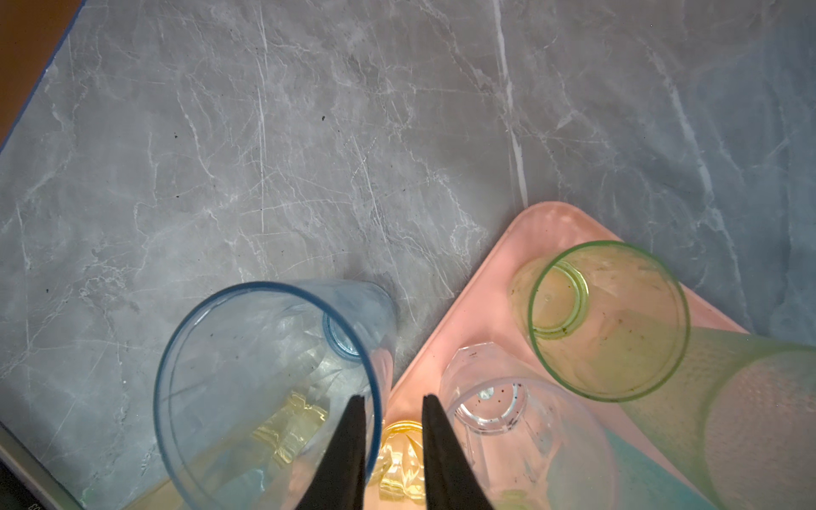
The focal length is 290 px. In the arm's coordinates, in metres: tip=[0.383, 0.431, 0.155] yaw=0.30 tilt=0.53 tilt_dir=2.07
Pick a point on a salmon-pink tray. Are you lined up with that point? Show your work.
Salmon-pink tray: pixel (553, 225)
Going straight down, the gripper lands at: (420, 327)
Error right in the image ≈ 0.101 m
Error up in the image ≈ 0.075 m
Image right, in the arm's axes = (cos(yaw), sin(yaw)) = (cos(0.30), sin(0.30)) = (0.955, 0.296)
Image up, in the arm's axes = (-sin(yaw), cos(yaw)) = (-0.296, 0.955)
Move = error right * image right + error up * image up = 0.101 * (0.955, 0.296) + 0.075 * (-0.296, 0.955) = (0.074, 0.102) m
Goal = tip + move = (0.383, 0.431) + (0.074, 0.102) = (0.457, 0.533) m
Distance to move = sqrt(0.074^2 + 0.102^2) = 0.126 m
Lined up (within 0.02 m)? 0.126 >= 0.02, so no
